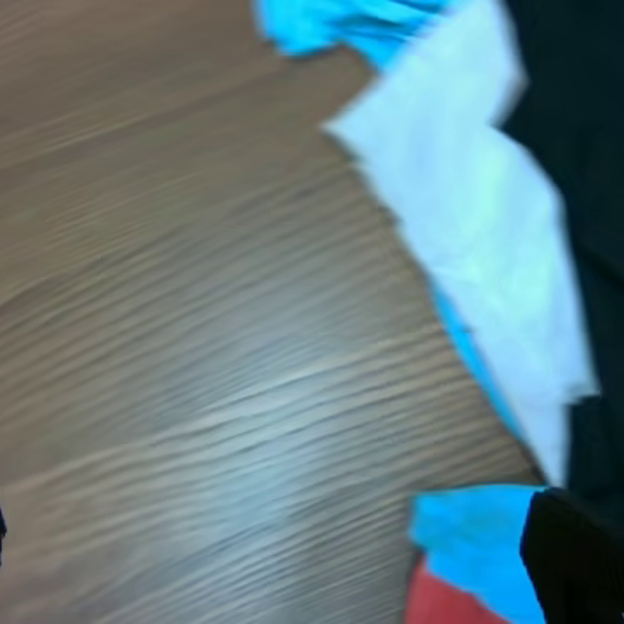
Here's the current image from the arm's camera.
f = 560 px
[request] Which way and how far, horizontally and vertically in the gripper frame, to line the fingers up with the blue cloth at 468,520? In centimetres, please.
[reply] right by 10.7, down by 15.1
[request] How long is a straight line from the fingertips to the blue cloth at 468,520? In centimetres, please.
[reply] 23.8
